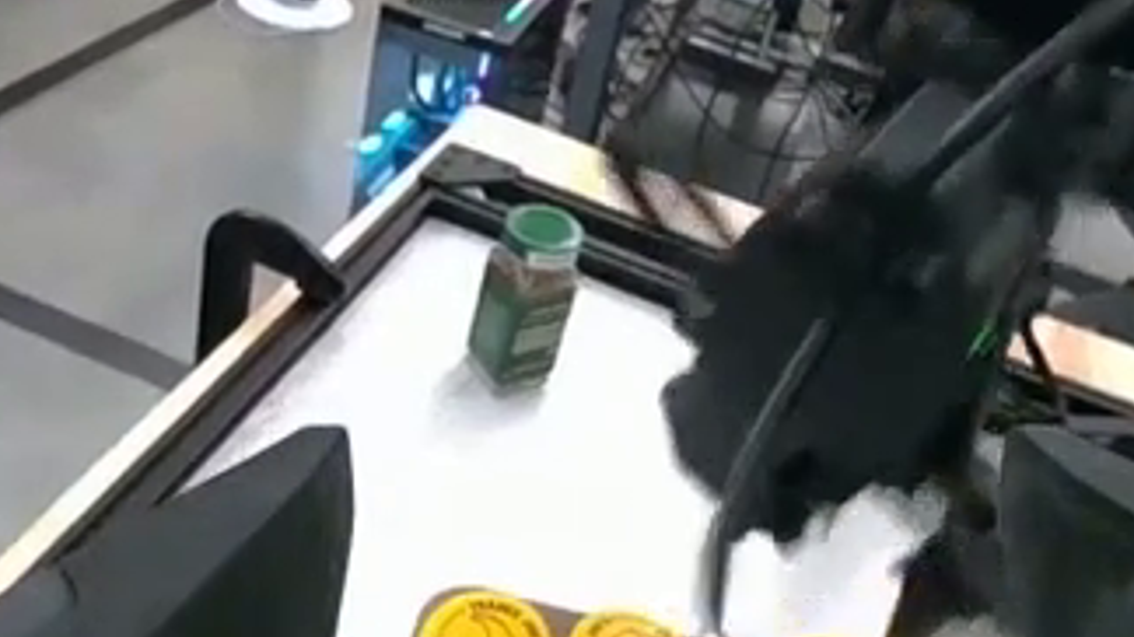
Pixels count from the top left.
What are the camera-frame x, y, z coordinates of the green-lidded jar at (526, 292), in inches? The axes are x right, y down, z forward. -1.3, 0.1, 25.2
